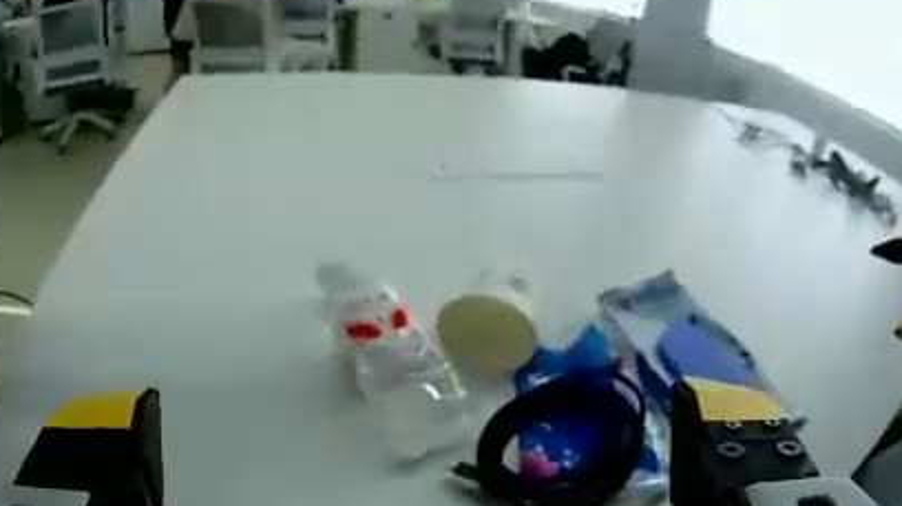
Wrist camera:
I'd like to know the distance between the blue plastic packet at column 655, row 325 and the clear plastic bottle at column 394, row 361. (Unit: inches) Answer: approximately 10.1 inches
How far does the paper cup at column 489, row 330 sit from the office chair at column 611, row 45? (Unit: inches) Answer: approximately 115.9 inches
